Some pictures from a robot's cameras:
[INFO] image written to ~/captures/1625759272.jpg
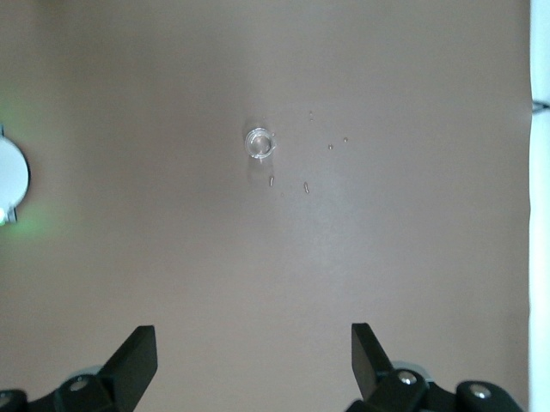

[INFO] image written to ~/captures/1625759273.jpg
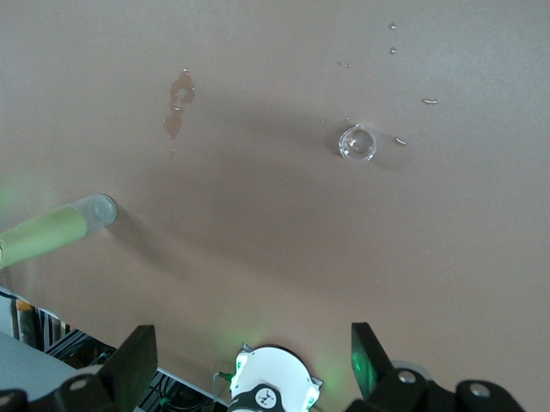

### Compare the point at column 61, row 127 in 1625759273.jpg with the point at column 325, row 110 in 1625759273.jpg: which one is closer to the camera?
point at column 325, row 110 in 1625759273.jpg

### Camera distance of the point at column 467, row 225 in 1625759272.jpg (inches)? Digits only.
25.3

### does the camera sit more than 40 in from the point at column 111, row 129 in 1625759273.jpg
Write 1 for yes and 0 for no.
0

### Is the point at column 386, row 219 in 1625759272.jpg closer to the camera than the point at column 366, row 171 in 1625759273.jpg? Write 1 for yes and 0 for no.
0

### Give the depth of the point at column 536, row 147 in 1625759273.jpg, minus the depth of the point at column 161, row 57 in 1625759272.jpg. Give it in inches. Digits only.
-6.5

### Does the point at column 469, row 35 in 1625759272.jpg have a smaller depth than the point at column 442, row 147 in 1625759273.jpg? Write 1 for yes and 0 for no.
0

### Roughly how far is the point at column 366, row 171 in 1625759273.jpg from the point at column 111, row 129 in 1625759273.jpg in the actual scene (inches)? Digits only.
19.8

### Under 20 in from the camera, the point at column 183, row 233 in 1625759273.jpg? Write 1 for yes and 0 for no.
0

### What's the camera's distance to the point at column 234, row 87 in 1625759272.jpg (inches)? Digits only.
24.5

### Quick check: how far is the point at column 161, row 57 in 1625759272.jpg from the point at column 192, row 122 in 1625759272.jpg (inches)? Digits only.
5.2

